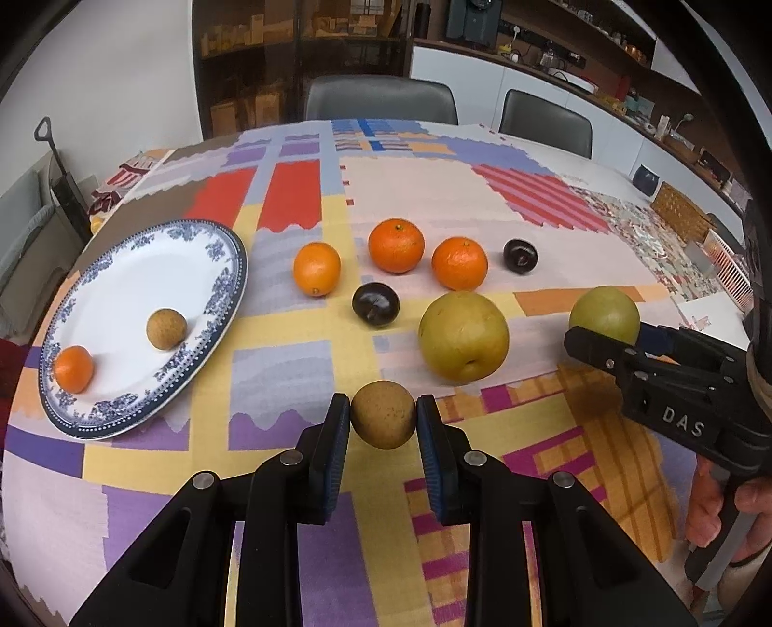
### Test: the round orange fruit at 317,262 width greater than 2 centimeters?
yes

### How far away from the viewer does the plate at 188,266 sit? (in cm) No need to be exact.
It's about 20 centimeters away.

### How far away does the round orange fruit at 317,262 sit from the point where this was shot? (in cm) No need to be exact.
Maybe 18 centimeters.

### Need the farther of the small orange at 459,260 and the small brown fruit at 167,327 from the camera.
the small orange

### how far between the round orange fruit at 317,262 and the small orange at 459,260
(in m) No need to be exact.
~0.09 meters

